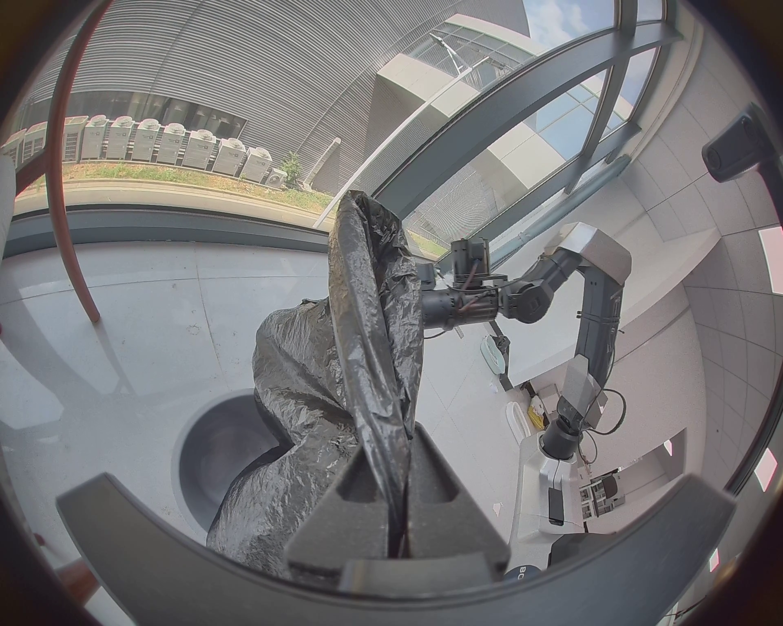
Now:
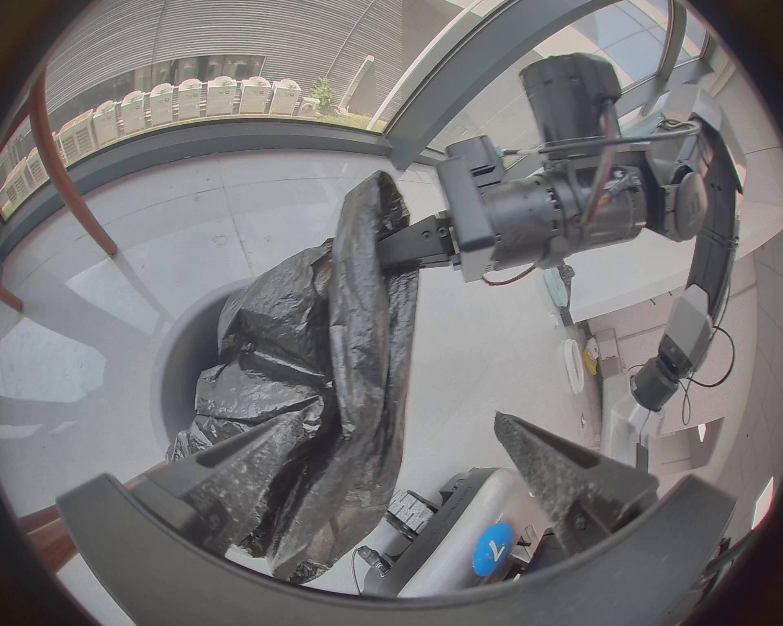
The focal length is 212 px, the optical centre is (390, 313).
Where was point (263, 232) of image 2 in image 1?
[230, 327]
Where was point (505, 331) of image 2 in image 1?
[443, 406]
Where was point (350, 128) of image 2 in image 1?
[309, 230]
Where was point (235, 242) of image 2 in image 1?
[206, 333]
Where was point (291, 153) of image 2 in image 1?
[258, 250]
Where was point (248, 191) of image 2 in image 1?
[218, 285]
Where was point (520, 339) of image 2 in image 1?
[459, 411]
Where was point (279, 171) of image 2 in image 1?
[246, 268]
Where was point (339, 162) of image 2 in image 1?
[297, 261]
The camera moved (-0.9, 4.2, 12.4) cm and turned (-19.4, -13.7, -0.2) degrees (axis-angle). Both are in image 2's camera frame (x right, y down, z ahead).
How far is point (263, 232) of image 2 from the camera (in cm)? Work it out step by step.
In image 1: (230, 327)
Lens distortion: too large to triangulate
Depth by eye ~ 41.4 cm
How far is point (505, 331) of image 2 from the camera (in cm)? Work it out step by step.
In image 1: (443, 406)
Lens distortion: too large to triangulate
Depth by eye ~ 87.4 cm
